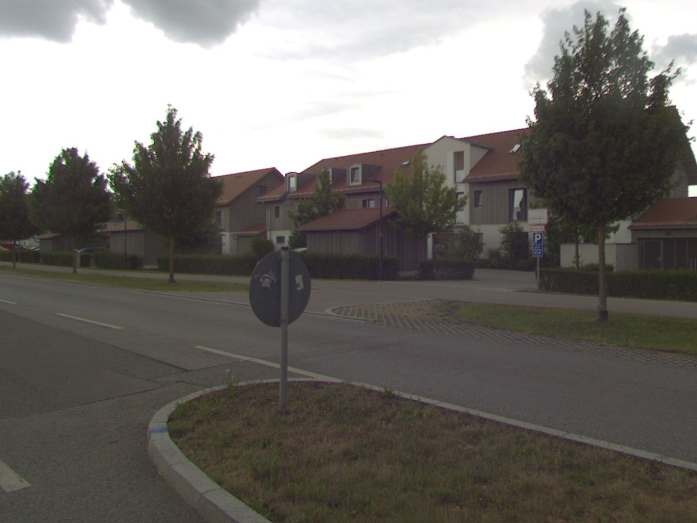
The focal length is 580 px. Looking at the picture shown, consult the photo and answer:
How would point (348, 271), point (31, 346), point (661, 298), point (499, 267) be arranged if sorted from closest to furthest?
point (31, 346)
point (661, 298)
point (348, 271)
point (499, 267)

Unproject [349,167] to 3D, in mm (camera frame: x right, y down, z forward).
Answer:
(110, -8673, 54740)

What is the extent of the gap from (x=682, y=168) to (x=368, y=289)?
12.8 meters

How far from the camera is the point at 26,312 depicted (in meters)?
13.0

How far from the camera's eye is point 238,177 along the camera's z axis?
234 ft

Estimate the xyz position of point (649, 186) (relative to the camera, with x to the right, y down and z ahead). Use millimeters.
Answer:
(5719, -1367, 10532)

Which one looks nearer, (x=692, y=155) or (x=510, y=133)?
(x=692, y=155)

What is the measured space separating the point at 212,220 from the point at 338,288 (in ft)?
24.0

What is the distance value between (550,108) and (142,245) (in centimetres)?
3755

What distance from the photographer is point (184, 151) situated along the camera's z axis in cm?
2551

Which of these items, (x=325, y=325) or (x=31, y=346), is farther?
(x=325, y=325)

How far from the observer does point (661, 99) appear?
36.2ft

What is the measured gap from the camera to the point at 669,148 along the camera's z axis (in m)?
10.7

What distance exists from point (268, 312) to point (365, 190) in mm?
34731

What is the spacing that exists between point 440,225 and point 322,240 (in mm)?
6143

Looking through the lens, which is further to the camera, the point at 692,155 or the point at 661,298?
the point at 661,298

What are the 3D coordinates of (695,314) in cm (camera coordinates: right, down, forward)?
(798, 120, 1283)

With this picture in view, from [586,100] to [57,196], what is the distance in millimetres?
30541

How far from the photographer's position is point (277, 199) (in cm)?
5573

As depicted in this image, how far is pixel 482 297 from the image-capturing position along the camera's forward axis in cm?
1794

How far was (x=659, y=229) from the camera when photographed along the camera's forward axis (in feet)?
99.4

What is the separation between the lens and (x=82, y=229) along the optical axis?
3385 cm

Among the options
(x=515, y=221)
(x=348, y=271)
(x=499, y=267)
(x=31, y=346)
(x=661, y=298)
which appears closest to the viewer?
(x=31, y=346)
